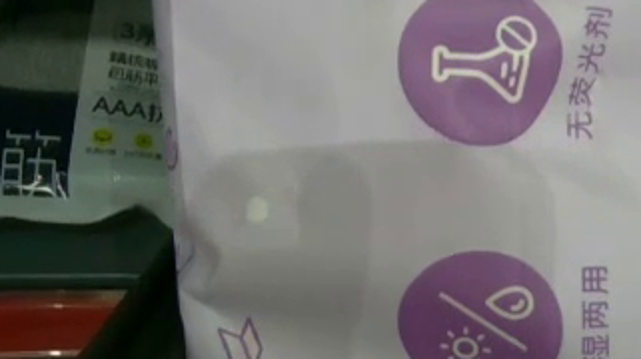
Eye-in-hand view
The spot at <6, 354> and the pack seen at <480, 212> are 33.2 centimetres apart.
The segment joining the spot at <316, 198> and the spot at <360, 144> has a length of 0.9 centimetres.
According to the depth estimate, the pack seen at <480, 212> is 8.0 centimetres from the camera.
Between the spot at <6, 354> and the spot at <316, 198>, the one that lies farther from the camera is the spot at <6, 354>.
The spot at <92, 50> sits 35.8 centimetres from the camera.
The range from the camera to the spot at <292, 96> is 8.4 centimetres.
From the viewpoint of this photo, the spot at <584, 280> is 8.0 centimetres away.
